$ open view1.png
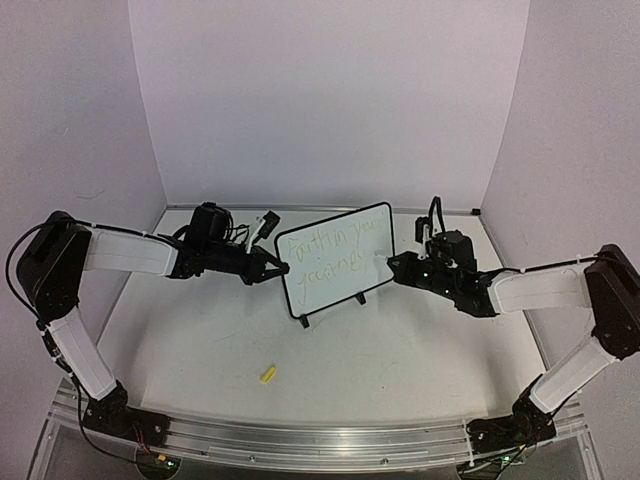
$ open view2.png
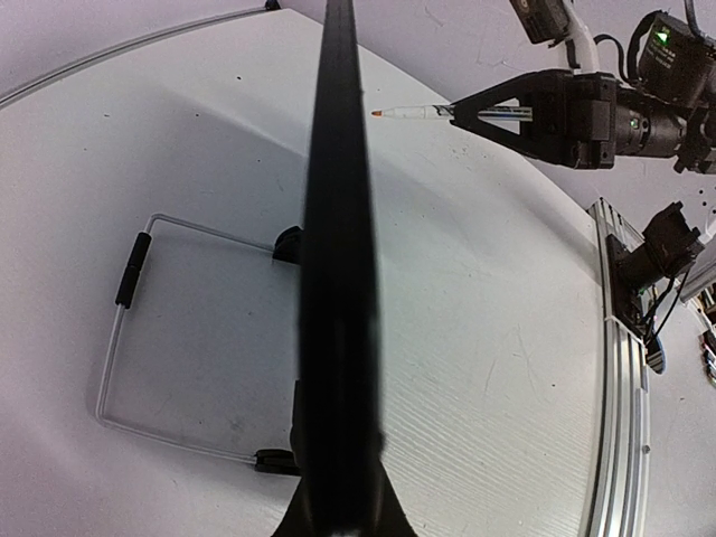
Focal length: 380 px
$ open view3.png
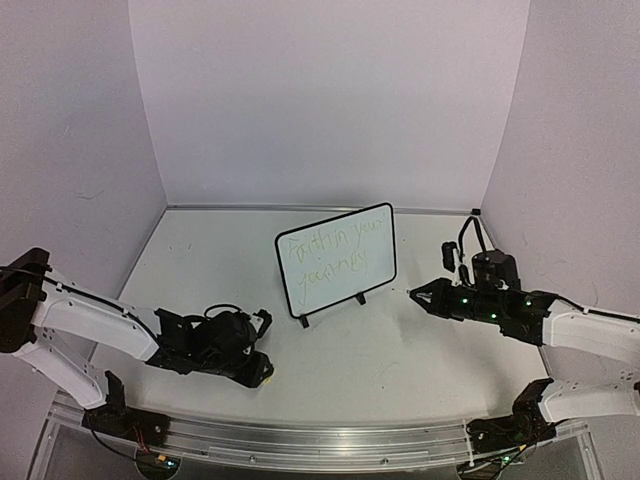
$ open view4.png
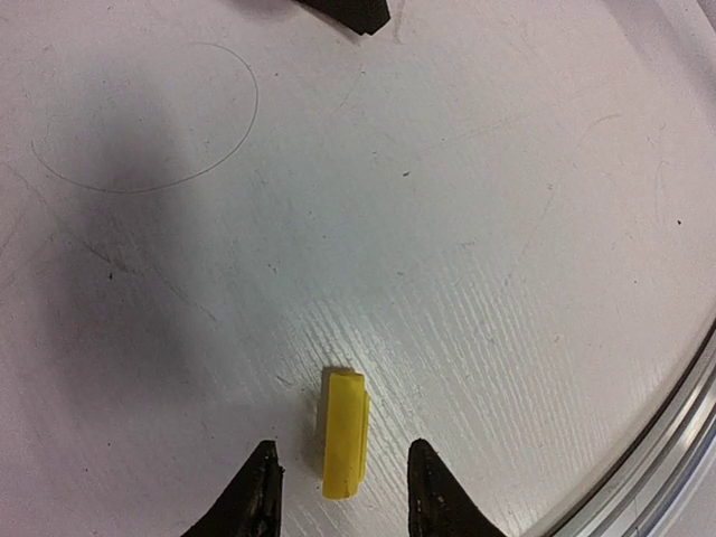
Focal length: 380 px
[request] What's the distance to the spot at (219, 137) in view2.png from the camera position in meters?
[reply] 0.343
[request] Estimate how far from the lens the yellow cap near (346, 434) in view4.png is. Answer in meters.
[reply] 0.112
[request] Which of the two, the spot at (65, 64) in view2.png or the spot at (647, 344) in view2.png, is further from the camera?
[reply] spot at (647, 344) in view2.png
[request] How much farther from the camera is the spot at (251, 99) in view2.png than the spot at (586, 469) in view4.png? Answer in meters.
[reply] 0.252
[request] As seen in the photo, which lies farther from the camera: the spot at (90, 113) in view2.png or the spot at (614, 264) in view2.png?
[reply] spot at (614, 264) in view2.png
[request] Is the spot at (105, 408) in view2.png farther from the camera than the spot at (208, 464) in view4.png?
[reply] yes
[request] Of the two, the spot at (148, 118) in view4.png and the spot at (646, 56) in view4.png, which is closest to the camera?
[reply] spot at (148, 118) in view4.png
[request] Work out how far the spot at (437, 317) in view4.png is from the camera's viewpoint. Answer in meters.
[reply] 0.132
